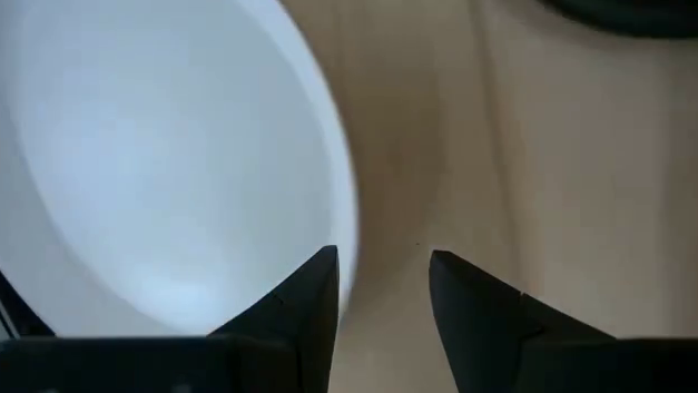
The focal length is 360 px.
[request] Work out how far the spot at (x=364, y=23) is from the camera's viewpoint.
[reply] approximately 17.6 cm
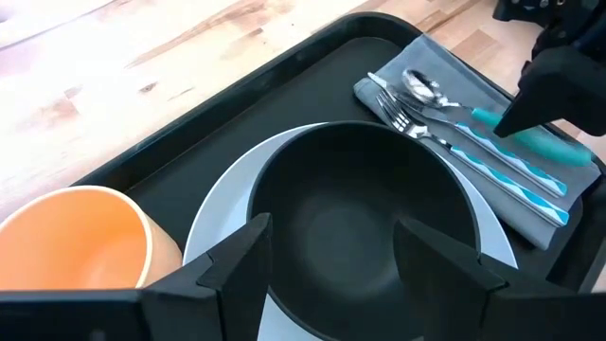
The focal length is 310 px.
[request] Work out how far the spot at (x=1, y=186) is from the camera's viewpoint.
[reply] approximately 27.6 cm
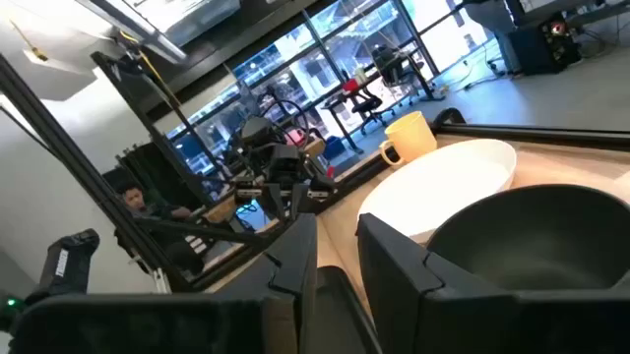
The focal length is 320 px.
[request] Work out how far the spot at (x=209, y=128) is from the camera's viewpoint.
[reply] approximately 405.5 cm
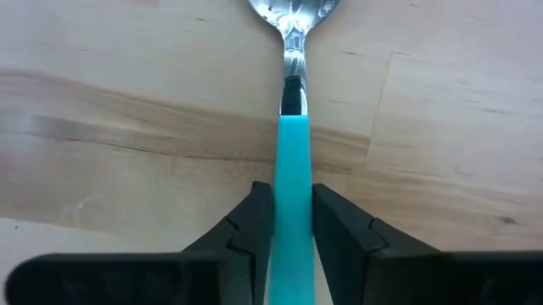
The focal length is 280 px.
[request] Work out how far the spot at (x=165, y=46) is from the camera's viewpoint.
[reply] approximately 8.6 cm
